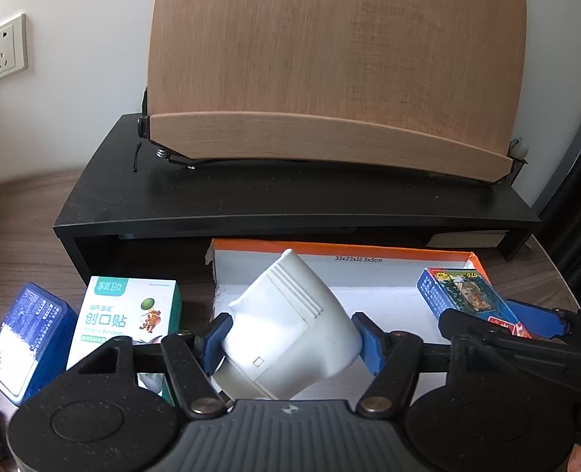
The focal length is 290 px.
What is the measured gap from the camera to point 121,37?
0.756 feet

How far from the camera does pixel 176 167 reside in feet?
0.679

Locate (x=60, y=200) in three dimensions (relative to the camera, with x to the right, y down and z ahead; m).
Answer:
(-0.283, -0.049, 0.271)

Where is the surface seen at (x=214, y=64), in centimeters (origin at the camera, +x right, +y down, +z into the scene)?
(-5.5, -12.7, 18.1)

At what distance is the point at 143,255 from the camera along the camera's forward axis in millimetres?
235

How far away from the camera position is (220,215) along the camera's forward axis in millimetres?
177

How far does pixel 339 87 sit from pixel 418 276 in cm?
17.3

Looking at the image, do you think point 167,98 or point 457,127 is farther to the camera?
point 457,127

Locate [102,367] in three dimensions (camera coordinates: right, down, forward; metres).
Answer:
(-0.062, 0.042, 0.073)

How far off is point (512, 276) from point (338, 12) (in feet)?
1.179

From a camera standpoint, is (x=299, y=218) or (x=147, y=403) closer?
(x=147, y=403)

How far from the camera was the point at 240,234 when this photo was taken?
7.91 inches

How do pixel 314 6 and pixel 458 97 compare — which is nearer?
pixel 314 6

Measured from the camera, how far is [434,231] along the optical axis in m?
0.272

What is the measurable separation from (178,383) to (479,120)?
1.112ft

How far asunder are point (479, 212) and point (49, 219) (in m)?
0.459

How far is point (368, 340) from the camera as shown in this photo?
112mm

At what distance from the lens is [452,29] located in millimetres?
191

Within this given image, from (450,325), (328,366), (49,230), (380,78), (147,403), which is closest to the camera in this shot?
(147,403)

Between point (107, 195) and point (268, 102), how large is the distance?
13.7cm

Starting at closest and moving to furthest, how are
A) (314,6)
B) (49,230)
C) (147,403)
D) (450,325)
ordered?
(147,403), (450,325), (314,6), (49,230)

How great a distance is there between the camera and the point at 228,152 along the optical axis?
0.673 ft

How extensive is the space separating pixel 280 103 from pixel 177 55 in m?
0.088
